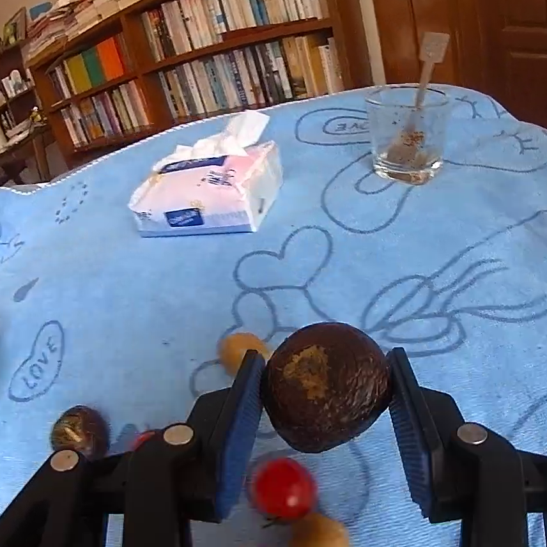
If the robot grabbed the dark brown fruit at pixel <326, 378> when it meant to grab the tissue pack at pixel <223, 193>, did it err to the right or left?
Options: left | right
Answer: right
If the arm's fingers were set just wide enough for the tissue pack at pixel <223, 193>, would they be too wide for the dark brown fruit at pixel <326, 378>?
Options: no | yes
Answer: yes
Switching sharp focus from the tissue pack at pixel <223, 193> to the dark brown fruit at pixel <326, 378>, should the focus distance move farther or nearer?
Options: nearer | farther
Answer: nearer
Which would hide a larger part of the camera image when carried close to the lens, the dark brown fruit at pixel <326, 378> or the tissue pack at pixel <223, 193>?
Options: the tissue pack | the dark brown fruit
Answer: the tissue pack
In a coordinate system for this image where y increases upward, would the tissue pack at pixel <223, 193> get a higher y value than the dark brown fruit at pixel <326, 378>?
Options: yes | no
Answer: yes
If the arm must stay on the far side of the dark brown fruit at pixel <326, 378> from the tissue pack at pixel <223, 193>, which side of the dark brown fruit at pixel <326, 378> should it be on, right or left?
Options: right | left
Answer: right
